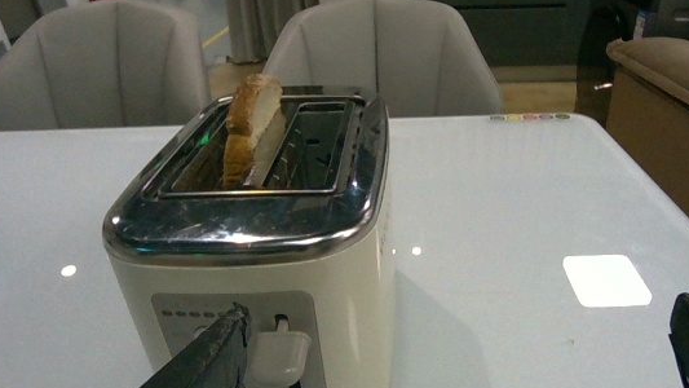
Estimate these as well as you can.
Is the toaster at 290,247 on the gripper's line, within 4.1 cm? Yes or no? no
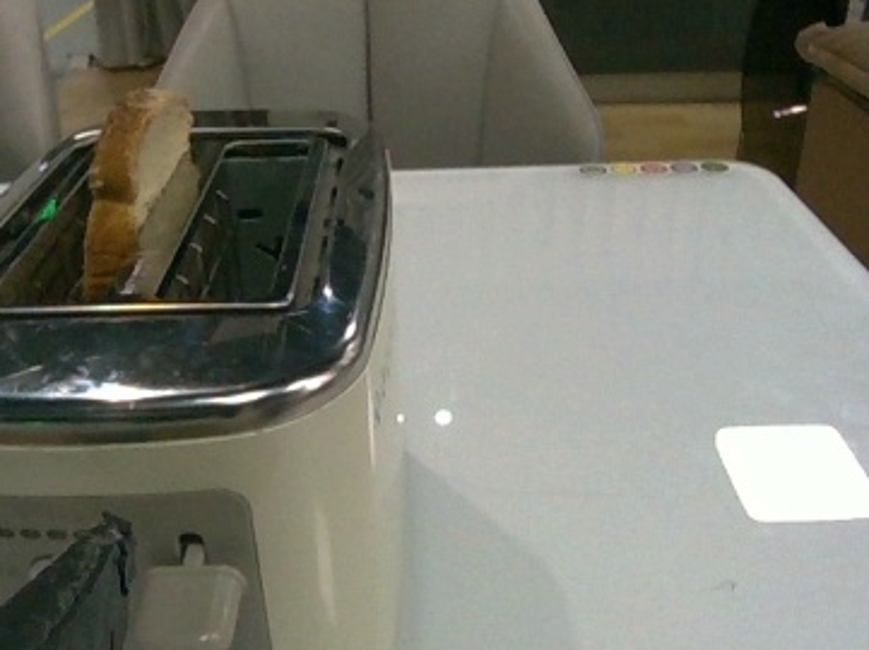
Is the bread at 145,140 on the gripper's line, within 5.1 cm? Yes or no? no
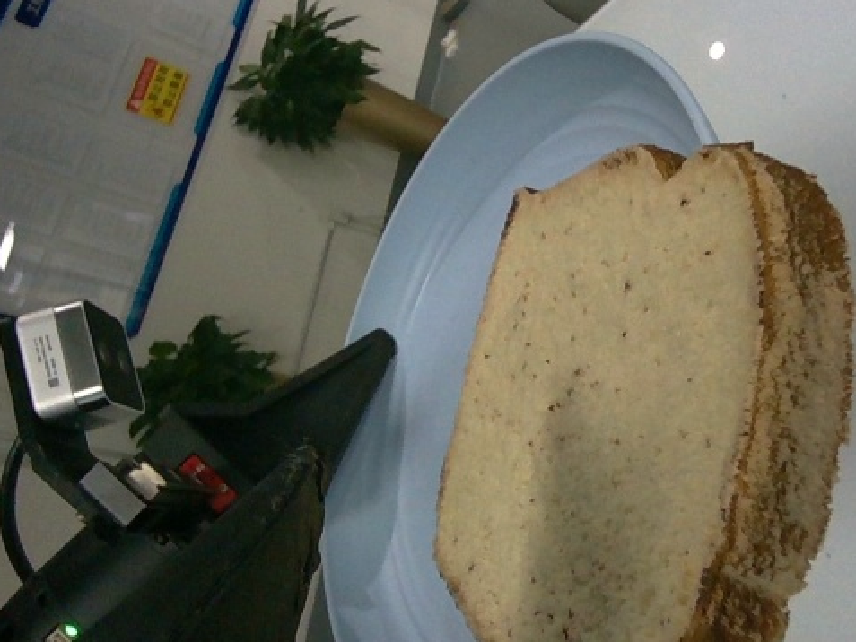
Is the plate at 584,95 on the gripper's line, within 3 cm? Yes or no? yes
